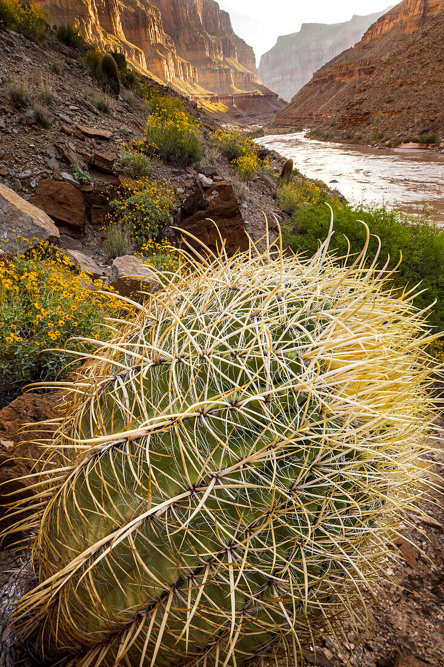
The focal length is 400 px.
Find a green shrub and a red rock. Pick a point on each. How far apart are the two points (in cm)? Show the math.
Green shrub: pixel (143, 209), depth ≈ 443.8 cm
Red rock: pixel (217, 213), depth ≈ 439.0 cm
Difference across the image ≈ 82.7 cm
Depth difference = 443.8 - 439.0 = 4.8 cm
Total distance = √(difference across the image² + depth difference²) = √(82.7² + 4.8²) = 82.8 cm
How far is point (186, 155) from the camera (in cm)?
576.1
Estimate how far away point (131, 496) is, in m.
1.397
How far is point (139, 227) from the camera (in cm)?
450.2
